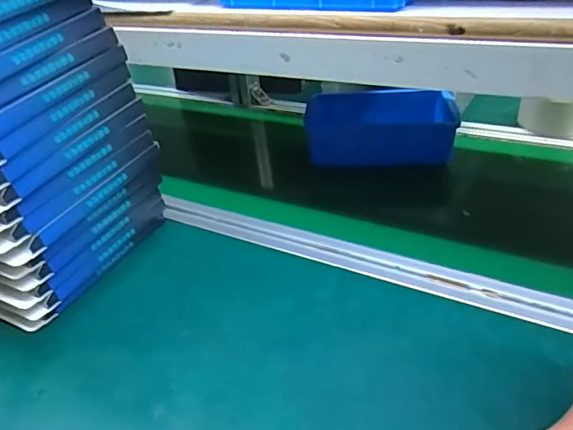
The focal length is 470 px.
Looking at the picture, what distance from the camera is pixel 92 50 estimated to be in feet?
1.397

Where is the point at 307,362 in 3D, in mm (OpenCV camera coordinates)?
(17, 118, 379)

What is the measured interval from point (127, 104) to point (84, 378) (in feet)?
0.845

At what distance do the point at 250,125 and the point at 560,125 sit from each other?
497 millimetres

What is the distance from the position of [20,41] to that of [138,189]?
18.5 centimetres

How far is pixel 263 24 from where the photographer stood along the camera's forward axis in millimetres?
422

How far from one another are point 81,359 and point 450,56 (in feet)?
1.279

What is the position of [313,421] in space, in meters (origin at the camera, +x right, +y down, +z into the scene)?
(0.019, 0.149, 0.340)

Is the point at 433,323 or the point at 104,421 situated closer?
the point at 104,421

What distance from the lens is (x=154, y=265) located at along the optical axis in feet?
1.644

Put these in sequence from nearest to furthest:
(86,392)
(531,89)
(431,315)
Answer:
(531,89), (86,392), (431,315)

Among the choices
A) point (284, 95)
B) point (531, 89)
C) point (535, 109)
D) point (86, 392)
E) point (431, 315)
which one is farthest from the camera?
point (284, 95)

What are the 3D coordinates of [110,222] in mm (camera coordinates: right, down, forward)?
(-181, 8, 486)

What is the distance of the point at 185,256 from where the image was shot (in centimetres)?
51.1

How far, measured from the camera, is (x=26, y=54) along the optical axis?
36.9cm

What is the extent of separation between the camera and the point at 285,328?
0.412 meters

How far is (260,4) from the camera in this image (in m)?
0.429

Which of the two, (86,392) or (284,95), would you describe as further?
(284,95)

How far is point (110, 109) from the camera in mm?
451

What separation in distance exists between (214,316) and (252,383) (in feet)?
0.277

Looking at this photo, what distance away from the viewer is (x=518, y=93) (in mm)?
341

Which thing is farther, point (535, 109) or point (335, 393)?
point (535, 109)

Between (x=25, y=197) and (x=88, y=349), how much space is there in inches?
5.55
